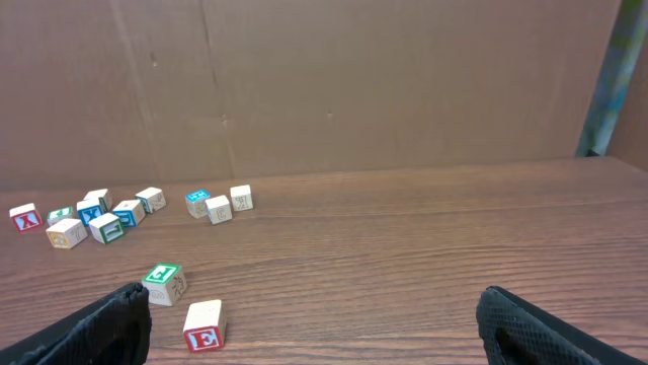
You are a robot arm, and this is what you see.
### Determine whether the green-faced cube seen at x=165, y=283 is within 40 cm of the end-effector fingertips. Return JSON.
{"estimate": true}

